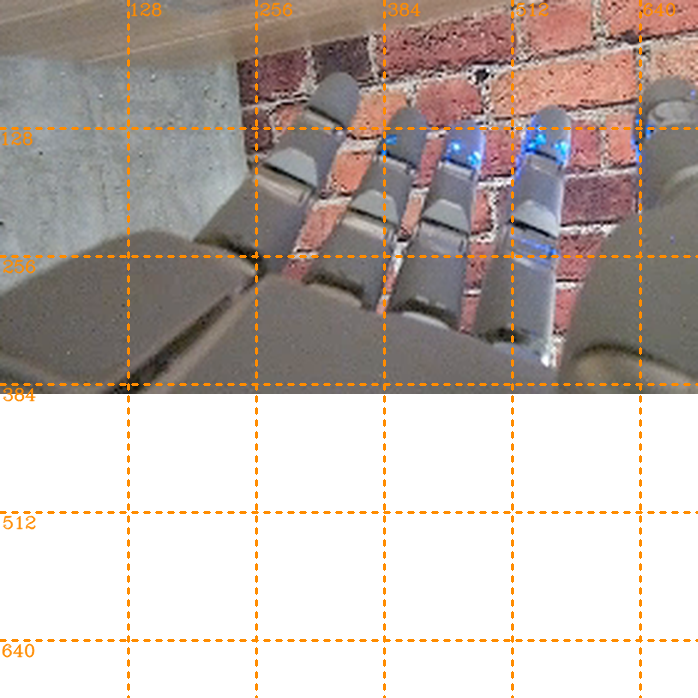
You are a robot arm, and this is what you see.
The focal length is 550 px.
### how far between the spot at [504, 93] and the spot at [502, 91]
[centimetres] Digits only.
0.5

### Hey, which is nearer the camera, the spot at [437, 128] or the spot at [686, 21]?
spot at [686, 21]

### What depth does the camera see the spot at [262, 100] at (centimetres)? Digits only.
86.7

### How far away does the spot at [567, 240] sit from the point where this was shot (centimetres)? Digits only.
69.1

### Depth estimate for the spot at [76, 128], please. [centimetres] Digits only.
74.3

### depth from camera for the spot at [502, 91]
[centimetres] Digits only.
69.8

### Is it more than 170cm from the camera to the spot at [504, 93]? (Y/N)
N

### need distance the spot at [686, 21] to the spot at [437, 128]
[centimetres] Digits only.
33.6

